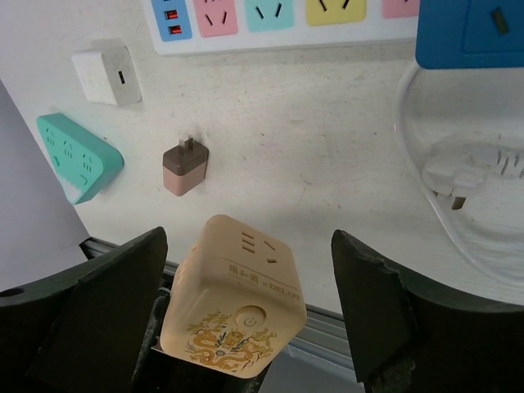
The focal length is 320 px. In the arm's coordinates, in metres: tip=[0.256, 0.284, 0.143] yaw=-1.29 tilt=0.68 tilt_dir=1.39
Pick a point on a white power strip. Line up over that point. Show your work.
White power strip: at (254, 24)
Where the gripper would land: (356, 144)
Offset right in the image ≈ -0.066 m
Offset up in the image ≈ 0.076 m
Image right, in the arm's axes = (cos(yaw), sin(yaw)) = (cos(-1.29), sin(-1.29)) = (0.277, -0.961)
Image up, in the arm's axes = (-sin(yaw), cos(yaw)) = (0.961, 0.277)
Move = offset right × image right + offset up × image up = -0.066 × (0.277, -0.961) + 0.076 × (0.961, 0.277) = (0.055, 0.084) m
Goal = tip + move = (0.256, 0.284) + (0.055, 0.084) = (0.311, 0.368) m
Length of the move = √(0.055² + 0.084²) = 0.100 m
Lined up already (within 0.02 m)? 0.100 ≥ 0.02, so no
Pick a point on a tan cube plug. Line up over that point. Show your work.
Tan cube plug: at (237, 307)
Where the gripper would land: (356, 144)
Offset right in the image ≈ 0.011 m (measured in the arm's xy plane; from this camera angle, the point appears left of the landing spot)
Offset up in the image ≈ -0.020 m
Image right, in the arm's axes = (cos(yaw), sin(yaw)) = (cos(-1.29), sin(-1.29)) = (0.277, -0.961)
Image up, in the arm's axes = (-sin(yaw), cos(yaw)) = (0.961, 0.277)
Move = offset right × image right + offset up × image up = 0.011 × (0.277, -0.961) + (-0.020) × (0.961, 0.277) = (-0.016, -0.016) m
Goal = tip + move = (0.256, 0.284) + (-0.016, -0.016) = (0.240, 0.268) m
Length of the move = √((-0.016)² + (-0.016)²) = 0.023 m
Lined up already (within 0.02 m)? 0.023 ≥ 0.02, so no
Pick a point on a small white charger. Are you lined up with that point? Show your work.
Small white charger: at (104, 70)
Where the gripper would land: (356, 144)
Offset right in the image ≈ -0.244 m
Offset up in the image ≈ 0.028 m
Image right, in the arm's axes = (cos(yaw), sin(yaw)) = (cos(-1.29), sin(-1.29)) = (0.277, -0.961)
Image up, in the arm's axes = (-sin(yaw), cos(yaw)) = (0.961, 0.277)
Move = offset right × image right + offset up × image up = -0.244 × (0.277, -0.961) + 0.028 × (0.961, 0.277) = (-0.041, 0.242) m
Goal = tip + move = (0.256, 0.284) + (-0.041, 0.242) = (0.215, 0.526) m
Length of the move = √((-0.041)² + 0.242²) = 0.245 m
Lined up (within 0.02 m)? 0.245 ≥ 0.02, so no
